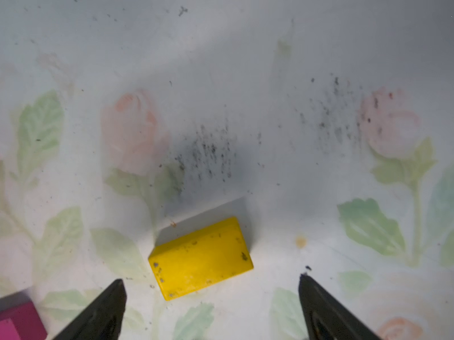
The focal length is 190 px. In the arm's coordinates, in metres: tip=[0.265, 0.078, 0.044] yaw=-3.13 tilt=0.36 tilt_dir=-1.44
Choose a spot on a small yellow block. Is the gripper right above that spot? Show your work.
Small yellow block: pixel (200, 259)
Going straight down, the gripper lands at: (208, 260)
Offset right in the image ≈ -0.005 m
Offset up in the image ≈ 0.001 m
Image right, in the arm's axes = (cos(yaw), sin(yaw)) = (cos(-3.13), sin(-3.13)) = (-1.000, -0.012)
Image up, in the arm's axes = (-sin(yaw), cos(yaw)) = (0.012, -1.000)
Move = offset right * image right + offset up * image up = -0.005 * (-1.000, -0.012) + 0.001 * (0.012, -1.000) = (0.005, -0.001) m
New position = tip + move = (0.265, 0.078) + (0.005, -0.001) = (0.270, 0.077) m
Distance to move = sqrt(0.005^2 + (-0.001)^2) = 0.005 m
Lined up (within 0.02 m)? 0.005 < 0.02, so yes
